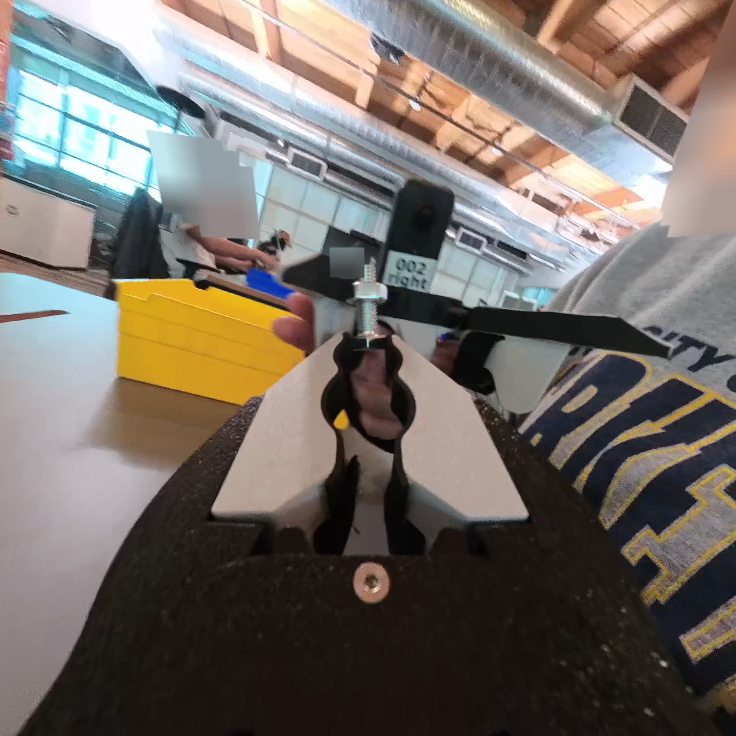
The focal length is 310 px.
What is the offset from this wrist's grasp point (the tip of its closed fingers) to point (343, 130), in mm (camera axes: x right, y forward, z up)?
(-327, 3992, 3172)

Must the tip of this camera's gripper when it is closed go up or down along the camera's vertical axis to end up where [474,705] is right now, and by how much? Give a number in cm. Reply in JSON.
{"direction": "down", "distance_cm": 5.7}

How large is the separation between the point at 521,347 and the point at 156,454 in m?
0.278

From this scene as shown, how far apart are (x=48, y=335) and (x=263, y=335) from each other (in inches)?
10.89

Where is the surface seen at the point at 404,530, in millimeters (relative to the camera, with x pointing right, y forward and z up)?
(29, 245, -129)

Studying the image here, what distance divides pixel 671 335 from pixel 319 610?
29.1cm

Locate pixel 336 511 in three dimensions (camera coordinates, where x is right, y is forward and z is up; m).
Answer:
(-0.025, 0.248, -0.115)

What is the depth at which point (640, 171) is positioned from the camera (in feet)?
8.639

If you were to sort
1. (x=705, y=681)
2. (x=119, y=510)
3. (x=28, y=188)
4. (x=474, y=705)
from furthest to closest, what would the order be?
(x=28, y=188) → (x=119, y=510) → (x=705, y=681) → (x=474, y=705)

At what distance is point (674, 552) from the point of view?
16.2 centimetres

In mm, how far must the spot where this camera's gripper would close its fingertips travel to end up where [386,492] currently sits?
209

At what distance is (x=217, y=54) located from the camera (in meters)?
3.559

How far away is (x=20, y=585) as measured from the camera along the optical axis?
13.8 cm

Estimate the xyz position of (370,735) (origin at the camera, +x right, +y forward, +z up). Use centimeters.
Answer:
(0.0, 3.7, -4.4)

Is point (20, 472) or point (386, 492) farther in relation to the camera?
point (386, 492)

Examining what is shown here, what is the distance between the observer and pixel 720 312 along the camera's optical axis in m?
0.207

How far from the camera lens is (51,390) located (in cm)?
27.7

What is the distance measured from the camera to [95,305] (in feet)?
1.783

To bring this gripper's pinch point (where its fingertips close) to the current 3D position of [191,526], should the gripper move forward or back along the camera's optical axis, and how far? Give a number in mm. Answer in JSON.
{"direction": "back", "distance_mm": 91}

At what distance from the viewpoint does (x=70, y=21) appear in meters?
3.076

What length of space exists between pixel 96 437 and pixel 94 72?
20.179 ft

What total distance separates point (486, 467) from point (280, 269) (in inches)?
3.72

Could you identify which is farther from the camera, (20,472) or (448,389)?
(20,472)

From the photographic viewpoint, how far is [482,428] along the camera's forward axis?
3.33 inches

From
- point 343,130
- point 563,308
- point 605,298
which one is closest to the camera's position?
point 605,298

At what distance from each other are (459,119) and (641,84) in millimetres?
2080
